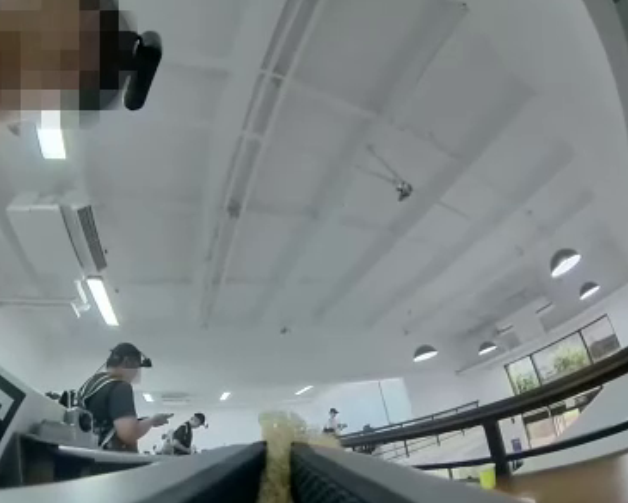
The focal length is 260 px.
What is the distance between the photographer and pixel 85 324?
3235 mm

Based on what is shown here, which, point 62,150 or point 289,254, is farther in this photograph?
point 289,254

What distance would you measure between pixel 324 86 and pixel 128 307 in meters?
4.057

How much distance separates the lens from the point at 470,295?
5359mm

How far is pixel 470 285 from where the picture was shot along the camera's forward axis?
5126 mm

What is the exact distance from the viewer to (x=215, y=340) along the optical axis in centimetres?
427.1

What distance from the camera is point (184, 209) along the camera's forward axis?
267.5 centimetres

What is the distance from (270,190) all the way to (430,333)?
534.0 cm

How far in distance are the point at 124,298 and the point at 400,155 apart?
14.045ft

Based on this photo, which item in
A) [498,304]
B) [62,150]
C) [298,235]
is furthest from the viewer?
[498,304]

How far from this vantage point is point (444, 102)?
263.8cm

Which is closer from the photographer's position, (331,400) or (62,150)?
(62,150)

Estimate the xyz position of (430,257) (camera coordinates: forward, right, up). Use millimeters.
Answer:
(4568, 2082, -51)

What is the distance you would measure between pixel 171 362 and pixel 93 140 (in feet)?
11.751

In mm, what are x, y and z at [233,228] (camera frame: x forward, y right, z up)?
(2962, -926, 291)

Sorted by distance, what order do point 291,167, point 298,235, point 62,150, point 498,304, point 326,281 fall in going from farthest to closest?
point 498,304
point 326,281
point 298,235
point 291,167
point 62,150

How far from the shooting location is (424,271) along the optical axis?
15.848 ft

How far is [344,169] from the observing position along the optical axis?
2990mm

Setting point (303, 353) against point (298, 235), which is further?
point (303, 353)

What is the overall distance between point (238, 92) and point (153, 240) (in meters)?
1.931

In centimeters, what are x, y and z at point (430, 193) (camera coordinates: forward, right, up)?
(356.3, 159.7, 82.5)

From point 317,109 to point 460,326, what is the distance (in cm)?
616.9

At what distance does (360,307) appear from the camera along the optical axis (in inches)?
206.72
